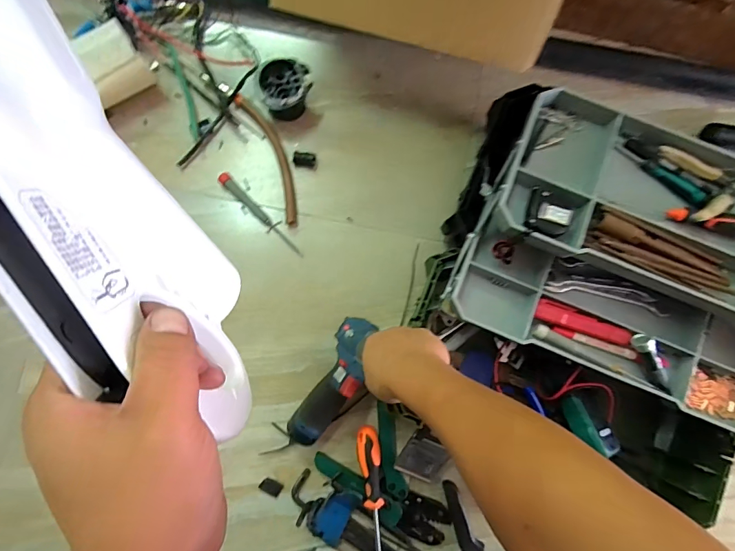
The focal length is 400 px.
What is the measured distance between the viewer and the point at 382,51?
0.665m

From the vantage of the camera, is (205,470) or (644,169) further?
(644,169)

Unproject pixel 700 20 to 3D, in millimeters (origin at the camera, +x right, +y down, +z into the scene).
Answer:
(505, -387, 640)

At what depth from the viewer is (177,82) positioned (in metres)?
0.643

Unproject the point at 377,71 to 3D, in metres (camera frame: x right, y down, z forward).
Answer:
(0.014, -0.332, 0.664)

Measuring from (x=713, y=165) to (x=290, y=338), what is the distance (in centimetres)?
58.1

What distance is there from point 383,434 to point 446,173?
0.412 metres

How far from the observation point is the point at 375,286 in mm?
617

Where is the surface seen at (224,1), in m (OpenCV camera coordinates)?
(-0.227, -0.434, 0.636)

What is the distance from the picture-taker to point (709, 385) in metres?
0.496

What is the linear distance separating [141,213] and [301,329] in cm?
42.4

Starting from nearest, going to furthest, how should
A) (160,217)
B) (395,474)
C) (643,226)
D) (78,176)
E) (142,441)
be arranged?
(142,441), (78,176), (160,217), (643,226), (395,474)

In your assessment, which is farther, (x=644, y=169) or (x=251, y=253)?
(x=251, y=253)

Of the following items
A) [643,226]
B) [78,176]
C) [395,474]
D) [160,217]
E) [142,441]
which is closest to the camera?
[142,441]

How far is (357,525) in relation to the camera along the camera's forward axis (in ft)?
1.847

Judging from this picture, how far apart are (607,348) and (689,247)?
5.46 inches

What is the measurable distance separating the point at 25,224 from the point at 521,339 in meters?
0.452

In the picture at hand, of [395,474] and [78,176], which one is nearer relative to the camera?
[78,176]

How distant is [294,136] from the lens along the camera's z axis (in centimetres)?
64.1

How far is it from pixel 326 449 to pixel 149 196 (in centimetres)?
48.1

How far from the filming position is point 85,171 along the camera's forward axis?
16.9 cm

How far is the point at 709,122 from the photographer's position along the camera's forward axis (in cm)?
68.9

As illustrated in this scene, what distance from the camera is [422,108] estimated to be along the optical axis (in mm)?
672
